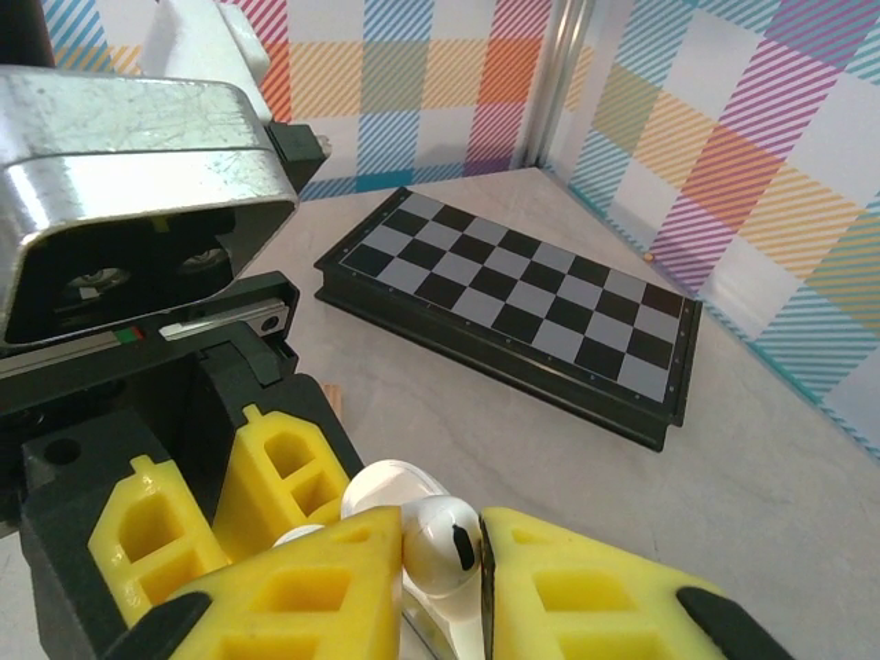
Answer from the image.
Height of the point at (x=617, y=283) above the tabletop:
4 centimeters
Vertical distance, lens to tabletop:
38 centimeters
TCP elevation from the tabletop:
29 centimeters
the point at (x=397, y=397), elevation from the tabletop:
0 centimeters
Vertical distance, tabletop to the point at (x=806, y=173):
17 centimeters
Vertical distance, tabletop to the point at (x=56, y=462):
27 centimeters
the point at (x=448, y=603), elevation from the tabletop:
28 centimeters
